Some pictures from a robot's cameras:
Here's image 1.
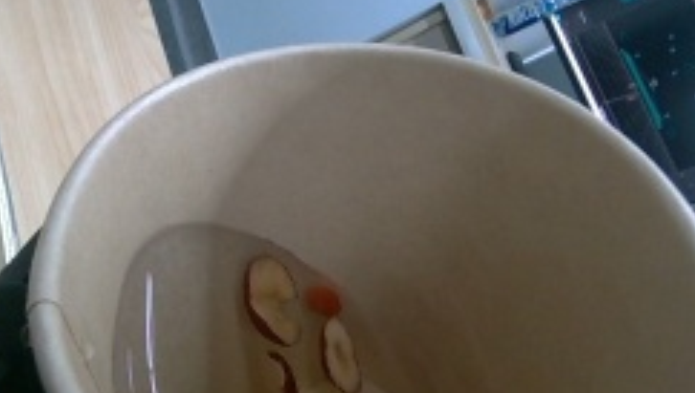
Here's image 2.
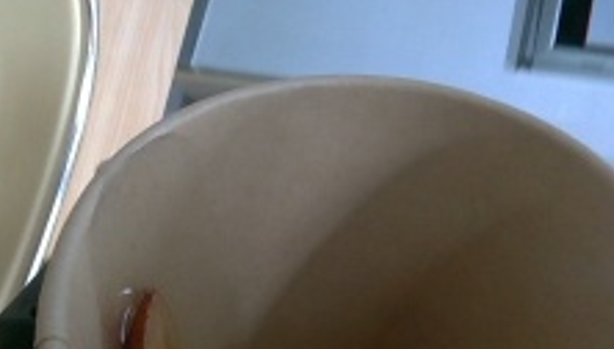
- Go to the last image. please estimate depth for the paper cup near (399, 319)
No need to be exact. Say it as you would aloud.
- Five inches.
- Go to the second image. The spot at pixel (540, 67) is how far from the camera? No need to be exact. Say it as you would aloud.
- Fifty-seven inches.
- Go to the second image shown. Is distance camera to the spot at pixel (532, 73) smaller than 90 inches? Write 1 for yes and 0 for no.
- 1
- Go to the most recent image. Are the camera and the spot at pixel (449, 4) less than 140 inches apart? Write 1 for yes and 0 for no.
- 1
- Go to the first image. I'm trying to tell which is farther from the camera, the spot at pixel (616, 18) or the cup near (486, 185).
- The spot at pixel (616, 18).
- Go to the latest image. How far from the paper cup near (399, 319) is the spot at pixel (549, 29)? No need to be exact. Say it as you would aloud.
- Fifty-nine inches.
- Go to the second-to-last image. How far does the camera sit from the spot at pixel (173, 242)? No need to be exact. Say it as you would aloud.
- Four inches.
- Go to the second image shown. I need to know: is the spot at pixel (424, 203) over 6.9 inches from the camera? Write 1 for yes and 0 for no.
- 0
